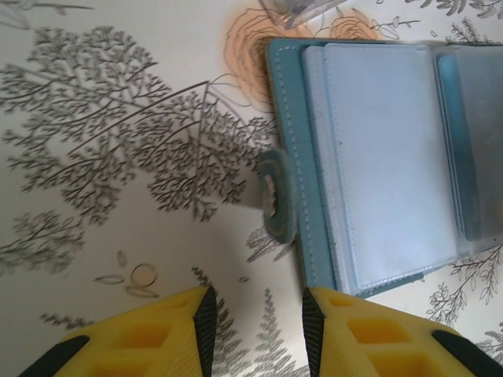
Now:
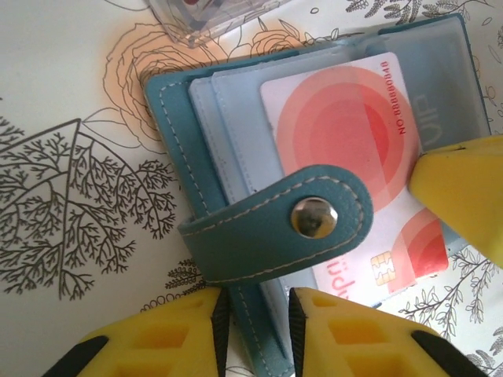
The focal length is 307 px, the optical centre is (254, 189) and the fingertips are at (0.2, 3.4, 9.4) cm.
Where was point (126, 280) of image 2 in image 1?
[239, 210]
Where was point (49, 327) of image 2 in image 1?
[186, 240]
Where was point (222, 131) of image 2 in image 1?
[324, 90]
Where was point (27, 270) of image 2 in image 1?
[172, 195]
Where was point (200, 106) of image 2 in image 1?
[311, 67]
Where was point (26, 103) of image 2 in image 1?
[173, 67]
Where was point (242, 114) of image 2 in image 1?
[343, 80]
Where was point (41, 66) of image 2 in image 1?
[183, 40]
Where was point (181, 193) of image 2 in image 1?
[278, 145]
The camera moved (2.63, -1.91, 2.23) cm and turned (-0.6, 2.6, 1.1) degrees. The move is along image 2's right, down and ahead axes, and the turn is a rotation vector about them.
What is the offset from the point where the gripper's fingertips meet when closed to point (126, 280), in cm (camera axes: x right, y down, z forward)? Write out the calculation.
Match in image 1: (239, 210)
Lens distortion: small
Corrected for the turn = (239, 210) rotated by (0.6, -2.6, -1.1) degrees = (225, 207)
Disparity in x = 225 - 126 = 99 px
Pixels from centre = 225 - 254 = -29 px
Depth = (focal length × move right - pixels from centre × move ahead) / disparity = (307 × 2.63 - (-29) × 2.23) / 99 = (807.41 - (-64.67)) / 99 = 872.08 / 99 = 8.8 cm
Right of the camera = (x - centre x) × depth / focal length = (126 - 254) × 8.8 / 307 = -3.7 cm
Down from the camera = (y - centre y) × depth / focal length = (280 - 189) × 8.8 / 307 = 2.6 cm
From the fingertips = (right, down, depth) - fingertips = (-3.7, 2.6, 8.8) - (0.2, 3.4, 9.4) = (-3.9, -0.8, -0.6) cm
Would closing now pinch that exact spot? maybe
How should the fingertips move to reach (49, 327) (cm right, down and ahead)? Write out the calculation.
Match in image 1: (186, 240)
Lens distortion: small
Corrected for the turn = (186, 240) rotated by (0.6, -2.6, -1.1) degrees = (172, 239)
Disparity in x = 172 - 49 = 123 px
Pixels from centre = 172 - 254 = -82 px
Depth = (focal length × move right - pixels from centre × move ahead) / disparity = (307 × 2.63 - (-82) × 2.23) / 123 = (807.41 - (-182.86)) / 123 = 990.27 / 123 = 8.1 cm
Right of the camera = (x - centre x) × depth / focal length = (49 - 254) × 8.1 / 307 = -5.4 cm
Down from the camera = (y - centre y) × depth / focal length = (327 - 189) × 8.1 / 307 = 3.6 cm
From the fingertips = (right, down, depth) - fingertips = (-5.4, 3.6, 8.1) - (0.2, 3.4, 9.4) = (-5.6, 0.2, -1.3) cm
Would closing now pinch that exact spot? no
